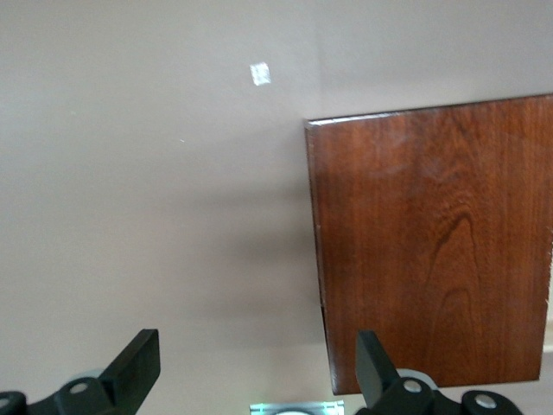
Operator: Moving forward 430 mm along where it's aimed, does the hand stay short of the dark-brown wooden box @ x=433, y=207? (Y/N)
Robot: N.
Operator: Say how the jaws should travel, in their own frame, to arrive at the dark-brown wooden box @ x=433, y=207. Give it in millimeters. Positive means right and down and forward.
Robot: 174, -50, 197
